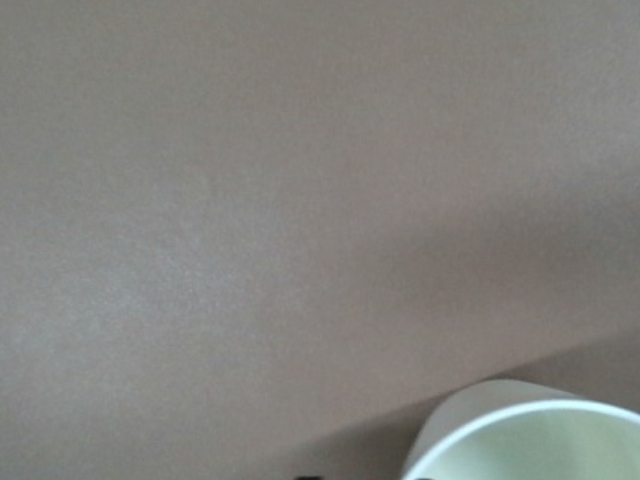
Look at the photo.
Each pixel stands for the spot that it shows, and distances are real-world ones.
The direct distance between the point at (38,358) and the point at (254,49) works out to 12.5 cm.
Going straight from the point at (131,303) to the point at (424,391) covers 10.1 cm.
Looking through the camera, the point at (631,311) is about 19.5 cm away.
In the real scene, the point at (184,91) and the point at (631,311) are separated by 16.2 cm, point to point.
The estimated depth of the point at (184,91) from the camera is 21.6 cm.
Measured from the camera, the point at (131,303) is 21.6 cm away.
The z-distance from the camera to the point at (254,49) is 21.4 cm.
